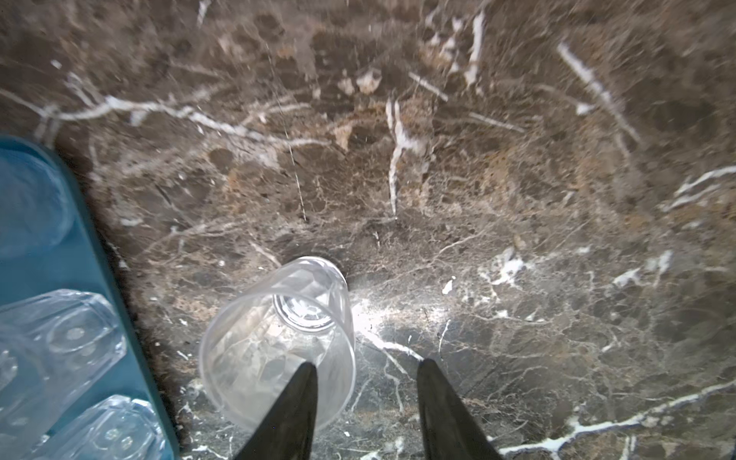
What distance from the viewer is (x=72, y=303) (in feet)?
0.573

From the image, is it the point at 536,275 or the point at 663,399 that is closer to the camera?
the point at 536,275

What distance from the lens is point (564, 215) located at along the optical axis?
7.34 inches

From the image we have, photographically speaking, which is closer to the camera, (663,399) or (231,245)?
(231,245)

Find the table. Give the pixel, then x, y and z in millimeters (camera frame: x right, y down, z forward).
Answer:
(517,199), at (107, -19, 184)

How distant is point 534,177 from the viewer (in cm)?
18.1

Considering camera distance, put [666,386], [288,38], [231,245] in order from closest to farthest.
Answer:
[288,38] → [231,245] → [666,386]

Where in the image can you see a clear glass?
(279, 350)

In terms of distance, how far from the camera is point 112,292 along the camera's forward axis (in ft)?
0.597

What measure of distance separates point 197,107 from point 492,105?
19.6cm

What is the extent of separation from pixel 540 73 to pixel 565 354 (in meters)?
0.200

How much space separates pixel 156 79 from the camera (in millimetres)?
168

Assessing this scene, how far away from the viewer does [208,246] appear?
0.620 ft

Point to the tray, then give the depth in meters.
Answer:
(79, 263), 0.185 meters

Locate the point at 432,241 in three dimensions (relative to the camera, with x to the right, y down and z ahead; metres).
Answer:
(0.047, 0.009, 0.189)

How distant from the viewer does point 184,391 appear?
0.213 meters

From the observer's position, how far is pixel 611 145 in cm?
17.7

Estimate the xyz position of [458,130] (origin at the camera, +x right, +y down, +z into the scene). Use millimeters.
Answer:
(61, -62, 175)

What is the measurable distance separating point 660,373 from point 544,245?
0.496 feet

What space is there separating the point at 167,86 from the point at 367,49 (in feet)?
0.434
